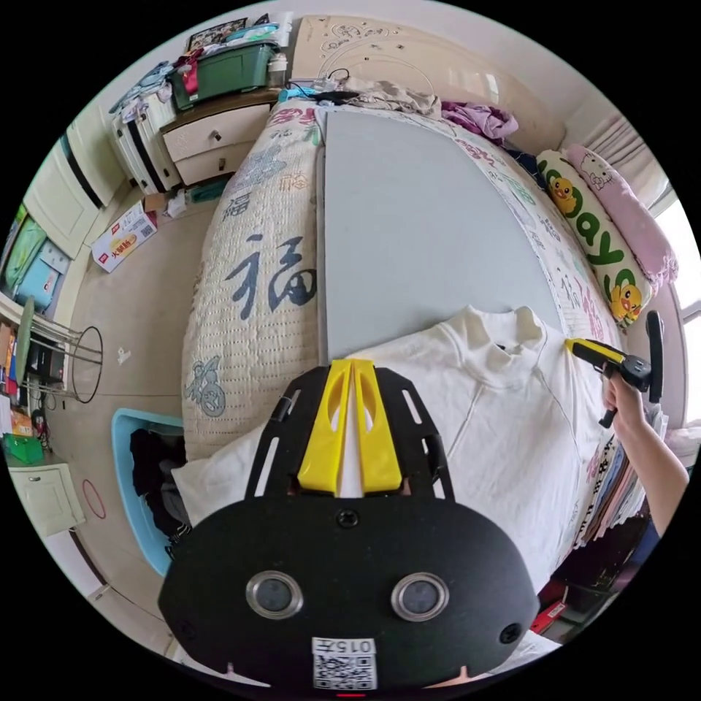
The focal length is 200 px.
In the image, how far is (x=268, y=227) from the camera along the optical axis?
0.207m

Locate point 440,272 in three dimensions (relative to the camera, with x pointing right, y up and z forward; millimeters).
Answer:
(100, 100, 214)

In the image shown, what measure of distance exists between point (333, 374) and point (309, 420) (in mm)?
34

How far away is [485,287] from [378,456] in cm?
25.9

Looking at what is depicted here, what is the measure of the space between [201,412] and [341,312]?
0.564ft

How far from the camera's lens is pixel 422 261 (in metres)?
0.212

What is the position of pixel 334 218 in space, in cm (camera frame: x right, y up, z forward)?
(-2.3, 16.1, 20.4)

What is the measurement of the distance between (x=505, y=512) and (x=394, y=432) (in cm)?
24.2

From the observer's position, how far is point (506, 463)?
0.171m

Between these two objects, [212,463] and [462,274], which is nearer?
[212,463]

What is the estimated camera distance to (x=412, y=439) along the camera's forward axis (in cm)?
7.4

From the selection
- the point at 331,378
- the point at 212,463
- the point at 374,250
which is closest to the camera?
the point at 331,378

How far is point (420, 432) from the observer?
0.077 metres

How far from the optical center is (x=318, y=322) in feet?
0.628

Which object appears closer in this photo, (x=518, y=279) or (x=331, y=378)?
(x=331, y=378)

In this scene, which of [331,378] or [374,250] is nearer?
[331,378]

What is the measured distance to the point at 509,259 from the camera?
0.839 ft

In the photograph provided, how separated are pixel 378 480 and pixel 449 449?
5.74 inches

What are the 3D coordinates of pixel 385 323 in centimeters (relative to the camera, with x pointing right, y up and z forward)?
(2.9, 3.2, 18.6)

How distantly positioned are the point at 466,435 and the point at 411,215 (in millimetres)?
274

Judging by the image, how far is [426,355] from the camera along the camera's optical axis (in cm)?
17.9

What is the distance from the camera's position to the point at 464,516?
4.4cm

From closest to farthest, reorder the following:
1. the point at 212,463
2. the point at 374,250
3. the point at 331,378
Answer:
the point at 331,378 < the point at 212,463 < the point at 374,250
